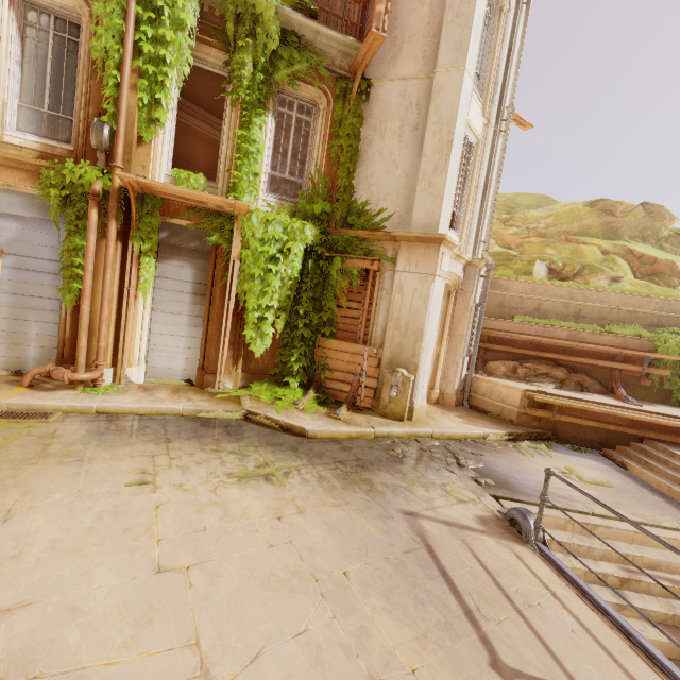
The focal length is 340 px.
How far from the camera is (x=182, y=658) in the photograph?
7.92 ft

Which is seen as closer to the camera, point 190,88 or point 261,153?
point 261,153

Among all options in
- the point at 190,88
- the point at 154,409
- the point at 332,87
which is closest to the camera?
the point at 154,409

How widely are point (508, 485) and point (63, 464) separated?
697 centimetres

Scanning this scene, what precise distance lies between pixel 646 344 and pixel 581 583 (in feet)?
33.7

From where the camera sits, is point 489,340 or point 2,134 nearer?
point 2,134

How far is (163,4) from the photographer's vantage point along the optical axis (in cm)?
687

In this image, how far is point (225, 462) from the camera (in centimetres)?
531

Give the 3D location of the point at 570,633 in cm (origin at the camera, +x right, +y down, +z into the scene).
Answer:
(209, 267, 310)

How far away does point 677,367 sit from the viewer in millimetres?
10328

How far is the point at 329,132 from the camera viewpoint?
892 centimetres

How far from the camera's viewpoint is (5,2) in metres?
6.64

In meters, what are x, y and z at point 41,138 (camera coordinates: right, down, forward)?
(-6.29, -4.25, 7.17)

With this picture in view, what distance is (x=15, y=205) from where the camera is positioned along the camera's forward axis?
7.05 meters

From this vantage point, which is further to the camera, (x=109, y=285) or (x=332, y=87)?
(x=332, y=87)

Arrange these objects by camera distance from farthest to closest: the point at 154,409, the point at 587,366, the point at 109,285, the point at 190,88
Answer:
the point at 587,366, the point at 190,88, the point at 109,285, the point at 154,409

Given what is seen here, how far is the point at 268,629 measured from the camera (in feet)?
8.91

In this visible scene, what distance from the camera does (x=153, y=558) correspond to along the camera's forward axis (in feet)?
10.7

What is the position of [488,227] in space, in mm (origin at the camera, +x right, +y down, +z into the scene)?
(4489, -3395, 10297)

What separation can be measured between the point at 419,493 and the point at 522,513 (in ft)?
4.60

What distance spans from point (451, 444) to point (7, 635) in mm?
7105

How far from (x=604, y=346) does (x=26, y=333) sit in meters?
15.1

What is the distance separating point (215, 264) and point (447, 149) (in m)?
6.31
